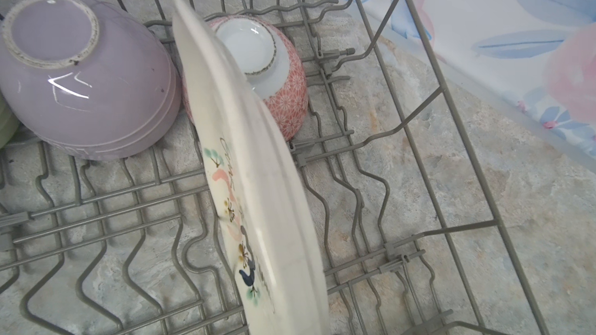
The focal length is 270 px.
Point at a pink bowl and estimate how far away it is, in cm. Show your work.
Position in the image: (85, 72)
Edges: (49, 142), (122, 10)
Size in pixels = √((122 − 49)² + (142 − 10)²) = 151 px
Physical size ≈ 10.3 cm
Distance from the camera = focal length × physical size / size in pixels = 270 × 10.3 / 151 = 18.4 cm
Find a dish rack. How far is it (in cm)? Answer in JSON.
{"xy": [77, 234], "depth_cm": 21.1}
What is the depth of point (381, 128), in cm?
28.7
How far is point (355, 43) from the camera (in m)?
0.304
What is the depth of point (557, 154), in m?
0.335
